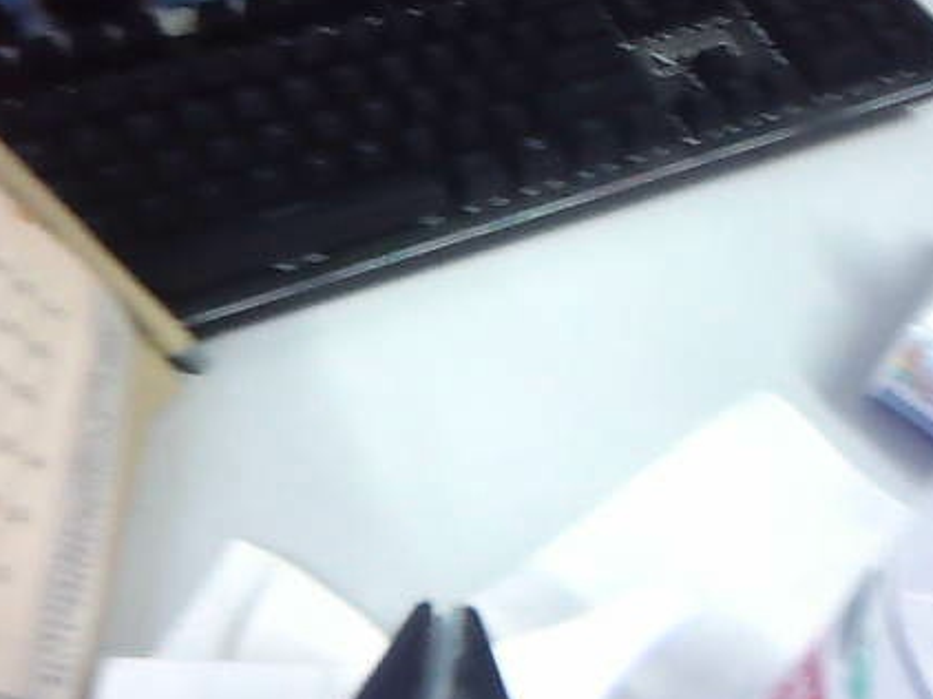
Q: how much further forward from the fingertips to the black keyboard at [266, 160]
Use inches.
A: 10 inches
Q: Where does the black keyboard at [266, 160] sit laterally compared with the fingertips in inches?
A: left 4 inches
